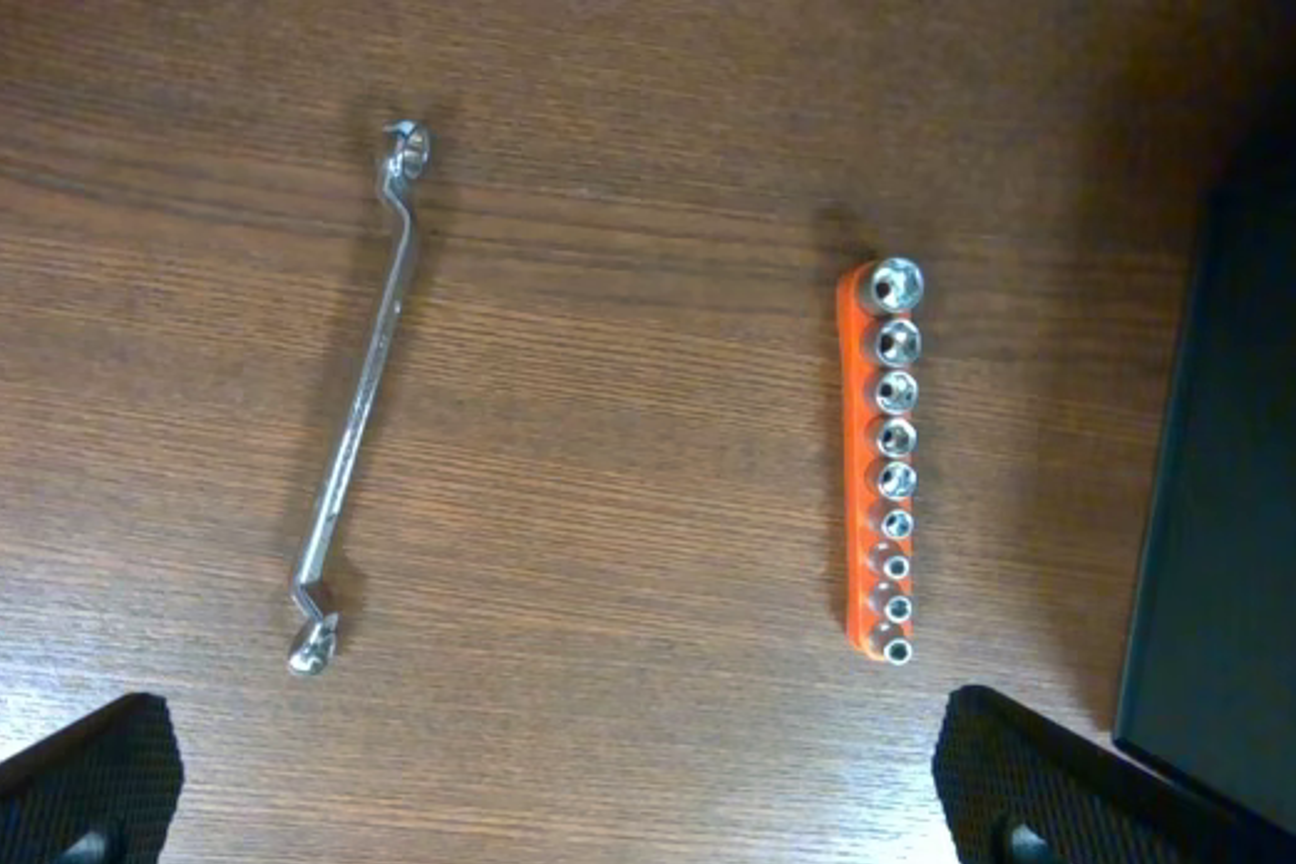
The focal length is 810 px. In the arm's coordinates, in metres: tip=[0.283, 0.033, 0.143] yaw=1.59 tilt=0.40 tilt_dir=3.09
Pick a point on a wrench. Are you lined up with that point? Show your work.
Wrench: pixel (403, 165)
Going straight down, the gripper lands at: (544, 529)
Offset right in the image ≈ -0.042 m
Offset up in the image ≈ 0.107 m
Image right, in the arm's axes = (cos(yaw), sin(yaw)) = (cos(1.59), sin(1.59)) = (-0.019, 1.000)
Image up, in the arm's axes = (-sin(yaw), cos(yaw)) = (-1.000, -0.019)
Move = offset right × image right + offset up × image up = -0.042 × (-0.019, 1.000) + 0.107 × (-1.000, -0.019) = (-0.106, -0.044) m
New position = tip + move = (0.283, 0.033) + (-0.106, -0.044) = (0.177, -0.011) m
Length of the move = √((-0.106)² + (-0.044)²) = 0.115 m
Lined up (within 0.02 m)? 0.115 ≥ 0.02, so no
